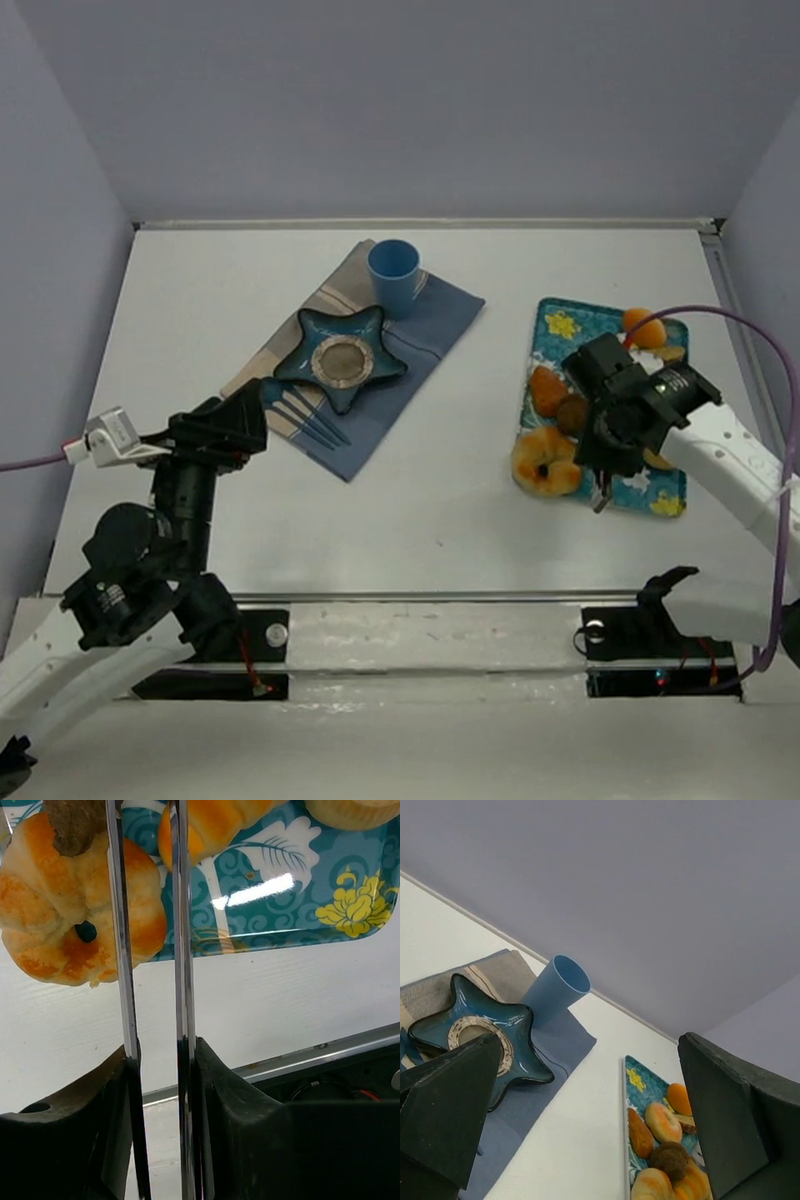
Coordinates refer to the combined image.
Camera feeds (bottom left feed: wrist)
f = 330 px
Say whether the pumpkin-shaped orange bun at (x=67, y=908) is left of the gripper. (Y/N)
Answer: Y
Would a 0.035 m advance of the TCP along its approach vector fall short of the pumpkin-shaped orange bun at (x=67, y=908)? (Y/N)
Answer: Y
